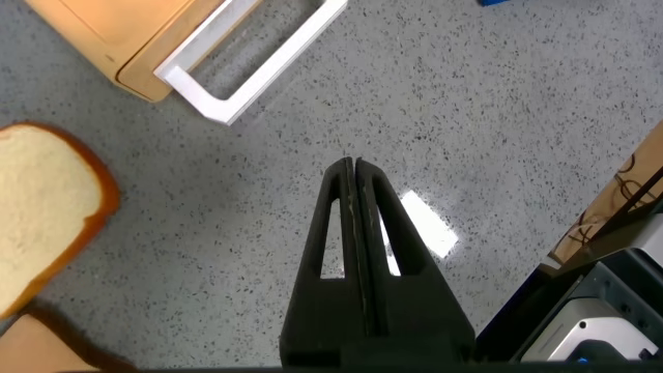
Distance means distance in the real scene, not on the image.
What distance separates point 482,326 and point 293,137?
24.7 centimetres

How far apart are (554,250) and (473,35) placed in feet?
0.723

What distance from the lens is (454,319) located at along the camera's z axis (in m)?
0.073

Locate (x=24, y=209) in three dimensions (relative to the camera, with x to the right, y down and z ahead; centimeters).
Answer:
(-22.6, 1.8, 24.8)

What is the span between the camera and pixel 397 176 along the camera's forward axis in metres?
0.300

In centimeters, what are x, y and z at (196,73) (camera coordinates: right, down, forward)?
(-10.8, -9.4, 27.9)

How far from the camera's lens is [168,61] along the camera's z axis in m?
0.224

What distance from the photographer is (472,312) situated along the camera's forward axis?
1.016 ft

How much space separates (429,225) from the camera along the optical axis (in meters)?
0.304

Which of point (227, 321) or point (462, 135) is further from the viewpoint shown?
point (462, 135)

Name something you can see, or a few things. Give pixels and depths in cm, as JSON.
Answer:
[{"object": "handle", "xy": [271, 72], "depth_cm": 24.6}]

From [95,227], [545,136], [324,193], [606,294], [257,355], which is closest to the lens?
[324,193]

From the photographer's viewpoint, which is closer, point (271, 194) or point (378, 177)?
point (378, 177)

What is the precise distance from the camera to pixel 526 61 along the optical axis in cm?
31.2

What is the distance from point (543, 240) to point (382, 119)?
0.635 feet

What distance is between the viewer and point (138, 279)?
27.7cm

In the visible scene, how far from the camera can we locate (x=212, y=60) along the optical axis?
280mm

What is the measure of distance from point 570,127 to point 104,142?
419mm
